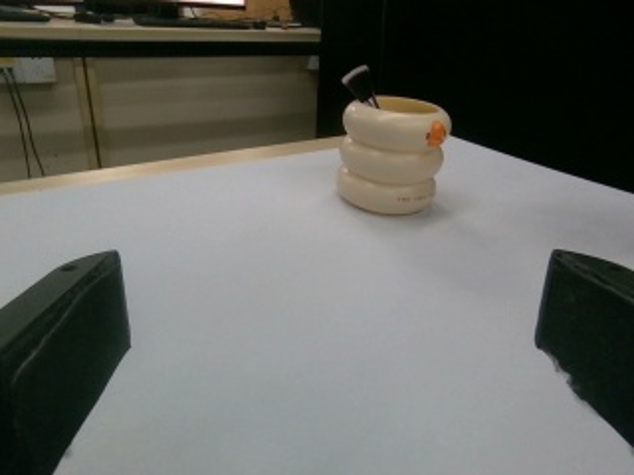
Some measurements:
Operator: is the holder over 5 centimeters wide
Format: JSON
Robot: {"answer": true}
